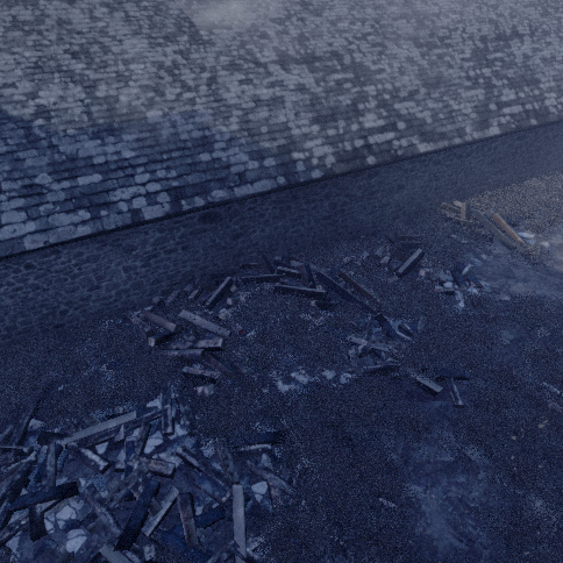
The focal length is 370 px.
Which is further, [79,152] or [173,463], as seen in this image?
[79,152]

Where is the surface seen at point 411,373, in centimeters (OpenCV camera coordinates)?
(293, 211, 850)

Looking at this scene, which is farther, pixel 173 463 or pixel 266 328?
pixel 266 328

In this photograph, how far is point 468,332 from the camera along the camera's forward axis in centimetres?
947

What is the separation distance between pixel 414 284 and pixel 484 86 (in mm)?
9013

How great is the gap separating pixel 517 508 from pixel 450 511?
101cm

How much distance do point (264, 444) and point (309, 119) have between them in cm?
923

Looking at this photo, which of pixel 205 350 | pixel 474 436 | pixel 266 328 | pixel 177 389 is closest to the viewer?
pixel 474 436

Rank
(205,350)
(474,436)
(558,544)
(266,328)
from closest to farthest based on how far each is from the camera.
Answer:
(558,544), (474,436), (205,350), (266,328)

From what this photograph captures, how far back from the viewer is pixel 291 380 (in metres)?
8.62

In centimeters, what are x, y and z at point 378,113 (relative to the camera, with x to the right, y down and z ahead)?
(314, -547, 1240)

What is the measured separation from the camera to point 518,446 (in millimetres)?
7341

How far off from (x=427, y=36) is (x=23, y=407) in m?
17.4

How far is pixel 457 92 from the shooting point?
1392 cm

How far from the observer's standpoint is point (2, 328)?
8.97 metres

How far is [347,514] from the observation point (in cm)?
620

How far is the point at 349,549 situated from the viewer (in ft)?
19.0

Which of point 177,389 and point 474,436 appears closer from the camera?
point 474,436

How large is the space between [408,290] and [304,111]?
622 cm

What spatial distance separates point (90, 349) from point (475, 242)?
40.9ft

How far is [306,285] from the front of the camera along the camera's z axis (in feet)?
35.8

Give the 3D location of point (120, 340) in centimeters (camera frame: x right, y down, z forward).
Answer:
(-412, 151, 932)

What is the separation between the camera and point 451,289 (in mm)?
11178
